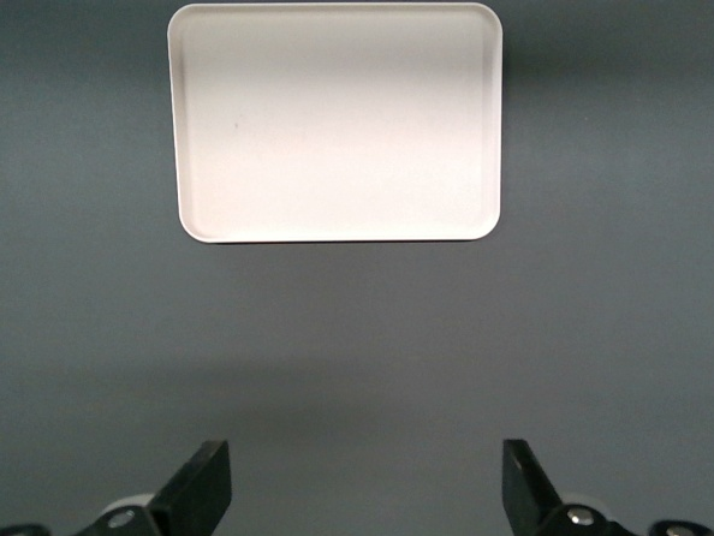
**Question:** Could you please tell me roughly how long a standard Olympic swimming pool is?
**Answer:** An Olympic swimming pool is 50 metres long.

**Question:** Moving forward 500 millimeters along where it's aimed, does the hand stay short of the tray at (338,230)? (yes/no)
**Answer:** No.

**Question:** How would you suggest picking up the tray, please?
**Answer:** Please grip it gently but firmly by its raised rim and keep it level as you lift.

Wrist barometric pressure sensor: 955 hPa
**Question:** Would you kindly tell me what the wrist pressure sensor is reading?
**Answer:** The wrist barometric pressure sensor reads 955 hPa.

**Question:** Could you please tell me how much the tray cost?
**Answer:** I'm sorry, but I can't tell the tray's price from a photo.

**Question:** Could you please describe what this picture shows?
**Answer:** A pale, rectangular tray with rounded corners lies on a plain dark grey surface, with two black gripper fingers visible at the bottom edge.

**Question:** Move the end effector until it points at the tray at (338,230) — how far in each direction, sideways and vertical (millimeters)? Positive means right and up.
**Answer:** [-53, 72]

